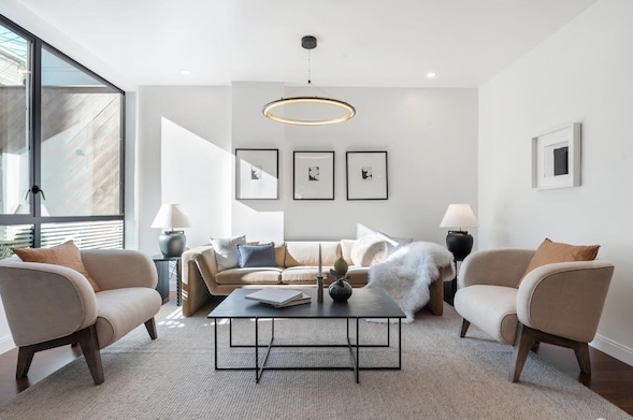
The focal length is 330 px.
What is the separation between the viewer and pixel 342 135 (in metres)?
4.38

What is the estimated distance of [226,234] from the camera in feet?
14.1

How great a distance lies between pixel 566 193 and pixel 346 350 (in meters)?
2.32

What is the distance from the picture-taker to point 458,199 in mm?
4427

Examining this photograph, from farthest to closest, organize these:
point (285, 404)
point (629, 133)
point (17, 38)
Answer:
point (17, 38) > point (629, 133) > point (285, 404)

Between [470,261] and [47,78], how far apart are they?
4123mm

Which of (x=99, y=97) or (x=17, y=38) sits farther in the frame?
(x=99, y=97)

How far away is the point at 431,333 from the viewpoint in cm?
277

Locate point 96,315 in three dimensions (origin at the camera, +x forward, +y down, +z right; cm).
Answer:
(200, 63, -131)

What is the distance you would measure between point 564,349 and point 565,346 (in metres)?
0.59

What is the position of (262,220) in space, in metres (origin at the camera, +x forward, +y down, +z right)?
(4.24, 0.14, -0.68)

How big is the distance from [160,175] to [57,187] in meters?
1.21

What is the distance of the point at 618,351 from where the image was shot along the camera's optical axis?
7.64 feet

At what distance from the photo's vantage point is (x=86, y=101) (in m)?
3.75

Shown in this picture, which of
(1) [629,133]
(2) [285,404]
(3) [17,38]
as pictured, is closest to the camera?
(2) [285,404]

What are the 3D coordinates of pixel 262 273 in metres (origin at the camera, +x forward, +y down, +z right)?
(3.40, 0.65, -0.55)

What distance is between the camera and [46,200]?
312cm

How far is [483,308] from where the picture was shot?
222 cm

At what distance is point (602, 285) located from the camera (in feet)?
6.35

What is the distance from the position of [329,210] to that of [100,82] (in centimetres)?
313

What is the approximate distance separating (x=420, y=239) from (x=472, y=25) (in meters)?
2.53

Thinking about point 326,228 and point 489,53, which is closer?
point 489,53

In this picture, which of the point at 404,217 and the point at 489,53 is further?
the point at 404,217
